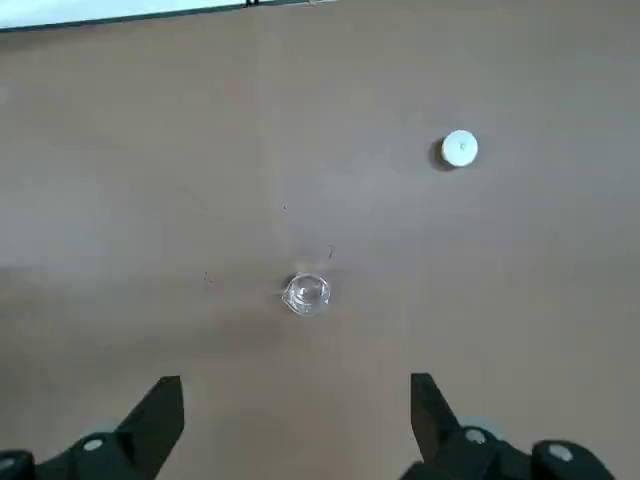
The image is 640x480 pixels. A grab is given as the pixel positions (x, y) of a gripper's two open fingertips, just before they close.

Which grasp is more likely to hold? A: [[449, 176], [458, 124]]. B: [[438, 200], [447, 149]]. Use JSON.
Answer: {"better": "A", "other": "finger_hits_object"}

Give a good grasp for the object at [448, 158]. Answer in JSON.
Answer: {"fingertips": [[444, 129], [465, 171]]}

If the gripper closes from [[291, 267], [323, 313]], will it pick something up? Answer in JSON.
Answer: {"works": true}

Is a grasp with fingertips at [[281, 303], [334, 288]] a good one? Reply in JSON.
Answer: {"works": true}

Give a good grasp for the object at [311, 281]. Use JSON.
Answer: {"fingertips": [[279, 287], [335, 296]]}

